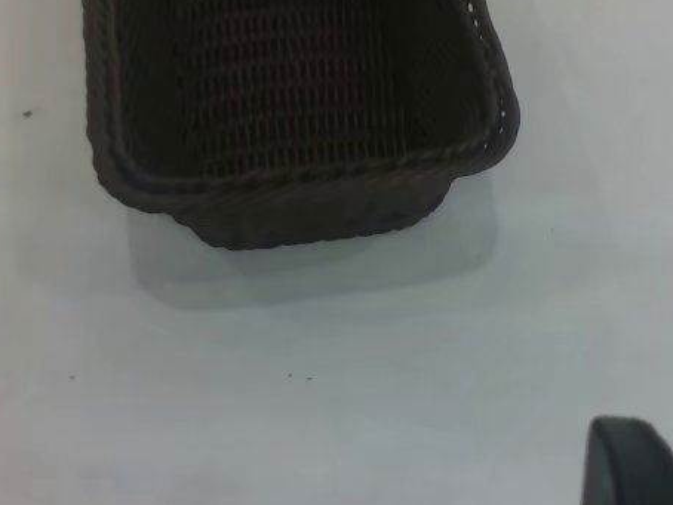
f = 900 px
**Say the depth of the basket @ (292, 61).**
About 55.1 centimeters from the camera.

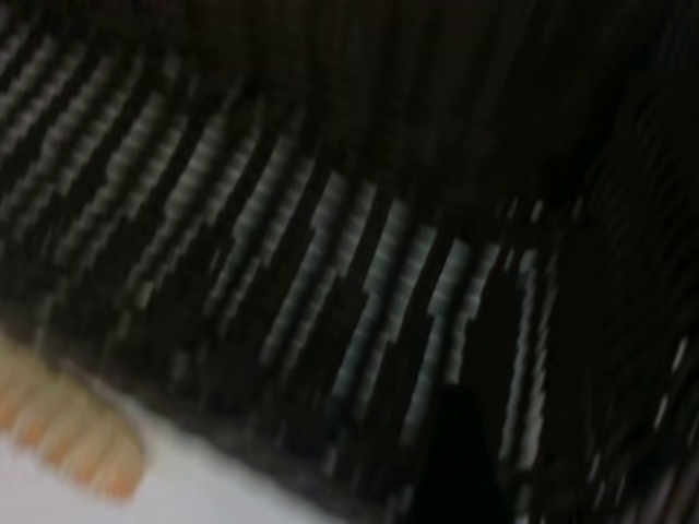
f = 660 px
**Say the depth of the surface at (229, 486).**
About 41.4 centimeters from the camera.

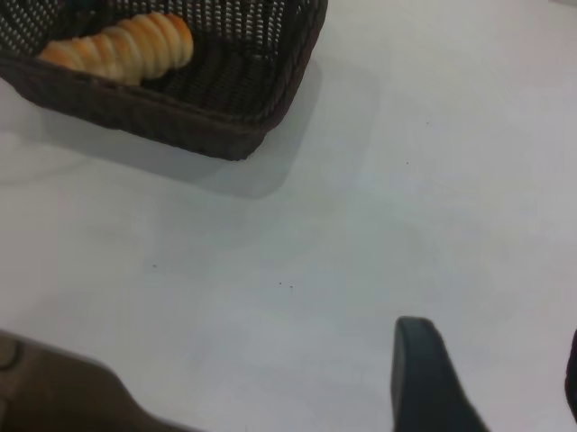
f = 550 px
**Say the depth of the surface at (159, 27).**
About 51.7 centimeters from the camera.

